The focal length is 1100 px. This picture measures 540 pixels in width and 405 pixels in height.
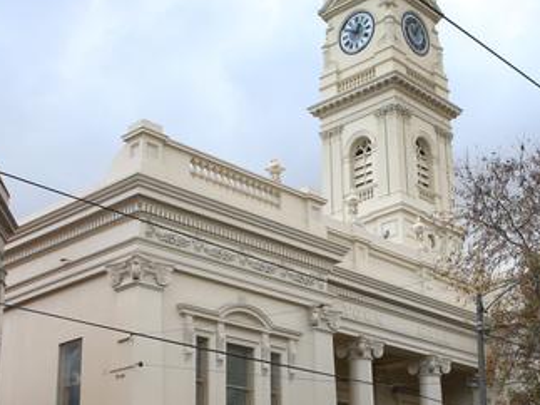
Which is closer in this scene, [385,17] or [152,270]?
[152,270]

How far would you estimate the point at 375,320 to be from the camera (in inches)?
1231

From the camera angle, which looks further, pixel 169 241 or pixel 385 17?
pixel 385 17

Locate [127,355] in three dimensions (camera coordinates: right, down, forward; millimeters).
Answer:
(-3030, 3276, 23809)

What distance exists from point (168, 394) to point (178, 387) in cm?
32

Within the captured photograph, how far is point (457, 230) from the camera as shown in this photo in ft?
86.8

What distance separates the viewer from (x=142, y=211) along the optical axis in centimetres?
2453

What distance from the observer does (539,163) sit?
2429cm

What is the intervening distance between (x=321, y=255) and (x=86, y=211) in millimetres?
6421

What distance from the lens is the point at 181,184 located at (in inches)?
1016

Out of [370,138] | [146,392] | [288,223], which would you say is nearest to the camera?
[146,392]

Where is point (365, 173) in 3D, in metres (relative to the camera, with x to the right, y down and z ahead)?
(3.99, -1.23, 45.87)

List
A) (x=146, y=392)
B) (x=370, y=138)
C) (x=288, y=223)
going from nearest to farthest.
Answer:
(x=146, y=392) < (x=288, y=223) < (x=370, y=138)

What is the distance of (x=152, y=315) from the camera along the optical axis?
2425cm

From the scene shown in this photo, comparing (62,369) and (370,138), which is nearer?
(62,369)

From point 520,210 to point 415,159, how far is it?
68.1 feet

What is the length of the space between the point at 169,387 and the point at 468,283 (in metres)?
7.43

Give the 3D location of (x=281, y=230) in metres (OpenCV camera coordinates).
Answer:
(0.30, 0.69, 27.53)

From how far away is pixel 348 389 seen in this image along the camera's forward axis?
107ft

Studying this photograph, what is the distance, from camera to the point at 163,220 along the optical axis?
986 inches

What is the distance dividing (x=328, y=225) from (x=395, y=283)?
9.61 ft

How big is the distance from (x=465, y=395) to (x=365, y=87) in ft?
48.1

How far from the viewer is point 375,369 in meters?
35.1
